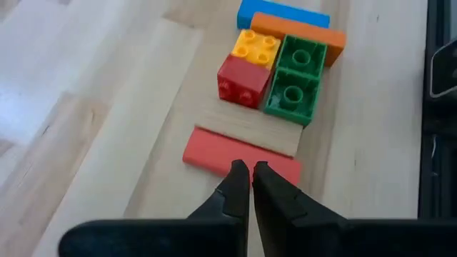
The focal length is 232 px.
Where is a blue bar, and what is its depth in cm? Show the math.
Pixel: (282, 12)
Endpoints: (237, 14), (326, 14)
Size in the image = 326 - 237 = 89 px
Real size ≈ 7.4 cm
Distance from the camera = focal length · real size / size in the image = 232 · 7.4 / 89 = 19.3 cm
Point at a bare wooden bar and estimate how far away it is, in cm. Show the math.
Pixel: (246, 128)
Endpoints: (199, 110), (298, 142)
Size in the image = √((298 - 199)² + (142 - 110)²) = 104 px
Real size ≈ 7.2 cm
Distance from the camera = focal length · real size / size in the image = 232 · 7.2 / 104 = 16.1 cm
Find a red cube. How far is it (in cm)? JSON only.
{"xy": [243, 79], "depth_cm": 15.1}
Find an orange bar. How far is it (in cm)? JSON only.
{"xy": [300, 32], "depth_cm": 17.5}
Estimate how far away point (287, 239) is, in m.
0.060
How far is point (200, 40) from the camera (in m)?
0.200
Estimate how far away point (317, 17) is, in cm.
19.0
